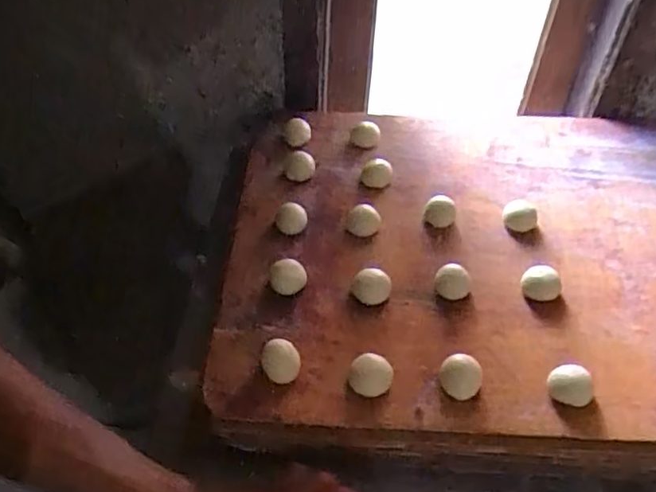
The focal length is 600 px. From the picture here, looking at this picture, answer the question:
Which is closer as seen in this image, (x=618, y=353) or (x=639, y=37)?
(x=618, y=353)

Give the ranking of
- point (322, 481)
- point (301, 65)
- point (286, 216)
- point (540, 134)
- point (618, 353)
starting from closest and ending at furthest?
point (322, 481), point (618, 353), point (286, 216), point (540, 134), point (301, 65)

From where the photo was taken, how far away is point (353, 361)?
1.657 ft

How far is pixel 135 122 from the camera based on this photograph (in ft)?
1.644

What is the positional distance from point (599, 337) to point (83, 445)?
1.413 feet

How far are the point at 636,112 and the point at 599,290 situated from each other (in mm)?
345

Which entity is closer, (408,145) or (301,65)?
(408,145)

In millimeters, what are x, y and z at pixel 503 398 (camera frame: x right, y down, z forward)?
(141, 123, 491)

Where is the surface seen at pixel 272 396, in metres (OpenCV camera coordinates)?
(-0.045, 0.122, 0.488)

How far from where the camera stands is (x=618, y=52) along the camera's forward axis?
725 mm

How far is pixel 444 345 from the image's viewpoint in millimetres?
528

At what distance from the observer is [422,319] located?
0.547 metres

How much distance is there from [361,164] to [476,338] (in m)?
0.249

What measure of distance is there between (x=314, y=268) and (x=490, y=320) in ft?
0.553

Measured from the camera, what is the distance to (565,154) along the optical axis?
0.718 m

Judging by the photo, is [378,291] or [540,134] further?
[540,134]

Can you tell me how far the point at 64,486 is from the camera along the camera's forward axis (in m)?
0.416

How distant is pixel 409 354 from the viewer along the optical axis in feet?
1.704

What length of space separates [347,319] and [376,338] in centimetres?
3.3

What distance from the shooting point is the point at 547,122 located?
0.771 m

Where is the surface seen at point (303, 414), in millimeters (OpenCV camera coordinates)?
(-20, 135, 481)

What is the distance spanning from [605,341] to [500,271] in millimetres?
111

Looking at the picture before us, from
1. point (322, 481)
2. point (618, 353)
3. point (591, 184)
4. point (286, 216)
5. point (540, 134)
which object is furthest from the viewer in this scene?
point (540, 134)
